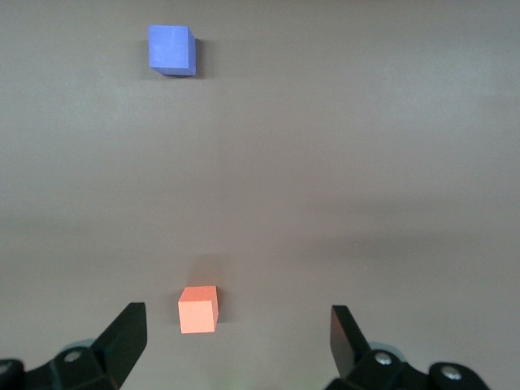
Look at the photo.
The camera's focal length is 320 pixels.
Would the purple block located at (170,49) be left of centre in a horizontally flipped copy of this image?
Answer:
no
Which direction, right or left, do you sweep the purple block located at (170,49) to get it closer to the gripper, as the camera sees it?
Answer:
right
